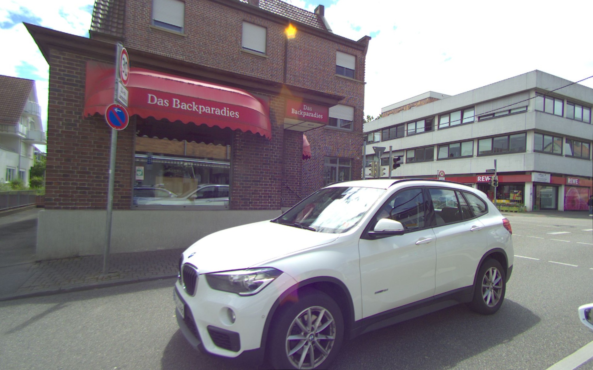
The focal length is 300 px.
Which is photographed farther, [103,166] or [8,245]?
[8,245]

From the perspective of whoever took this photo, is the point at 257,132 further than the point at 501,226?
Yes

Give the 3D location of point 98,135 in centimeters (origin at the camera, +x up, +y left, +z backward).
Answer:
(102, 413, -626)

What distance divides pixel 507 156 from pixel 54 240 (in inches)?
1342

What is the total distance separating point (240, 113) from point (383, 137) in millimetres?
43170

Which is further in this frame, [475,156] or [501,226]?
[475,156]

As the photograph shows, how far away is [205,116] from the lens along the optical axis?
6.22m

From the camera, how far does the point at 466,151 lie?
33.9 meters

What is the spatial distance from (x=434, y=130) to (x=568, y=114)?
14088mm

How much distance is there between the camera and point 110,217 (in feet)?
20.6

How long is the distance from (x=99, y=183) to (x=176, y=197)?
6.25 ft

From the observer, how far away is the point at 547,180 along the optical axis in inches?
1139

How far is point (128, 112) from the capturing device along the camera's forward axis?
5591mm

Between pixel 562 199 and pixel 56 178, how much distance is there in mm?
39952

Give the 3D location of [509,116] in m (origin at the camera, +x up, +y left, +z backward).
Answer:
(6.49, -20.01, -28.84)

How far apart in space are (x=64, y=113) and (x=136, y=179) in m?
1.78

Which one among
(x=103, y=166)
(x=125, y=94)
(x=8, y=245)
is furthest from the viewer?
(x=8, y=245)

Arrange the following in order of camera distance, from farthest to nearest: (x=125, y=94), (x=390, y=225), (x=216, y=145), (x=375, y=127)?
(x=375, y=127) > (x=216, y=145) > (x=125, y=94) > (x=390, y=225)

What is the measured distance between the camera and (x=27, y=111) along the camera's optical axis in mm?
33706

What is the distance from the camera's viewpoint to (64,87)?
599 cm

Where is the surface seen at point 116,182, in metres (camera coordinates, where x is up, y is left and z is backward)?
(0.10, 3.82, -6.36)

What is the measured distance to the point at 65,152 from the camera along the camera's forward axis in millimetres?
5970

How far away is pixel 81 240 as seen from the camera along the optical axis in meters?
6.02
